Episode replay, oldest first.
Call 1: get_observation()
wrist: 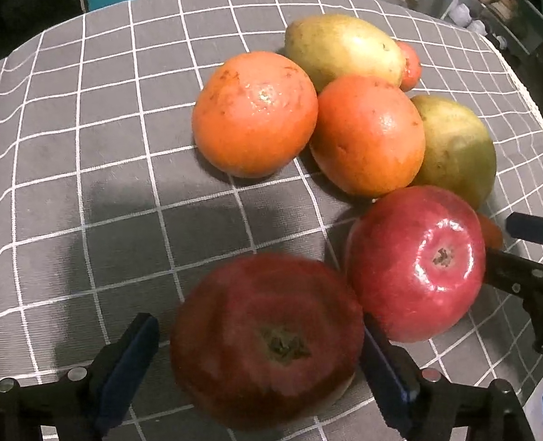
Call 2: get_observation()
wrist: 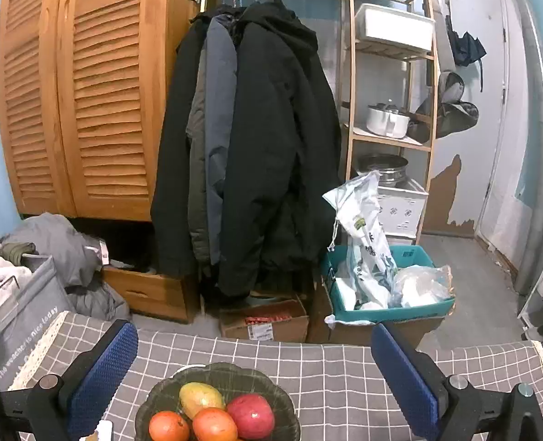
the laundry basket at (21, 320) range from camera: 36.9cm
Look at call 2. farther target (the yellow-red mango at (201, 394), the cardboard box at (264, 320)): The cardboard box
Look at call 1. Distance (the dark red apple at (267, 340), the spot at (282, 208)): 8.8cm
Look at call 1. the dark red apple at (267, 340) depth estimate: 7.1cm
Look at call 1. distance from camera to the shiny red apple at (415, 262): 9.5cm
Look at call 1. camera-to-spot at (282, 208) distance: 15.0cm
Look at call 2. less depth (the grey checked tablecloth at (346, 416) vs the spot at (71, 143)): The grey checked tablecloth at (346, 416)
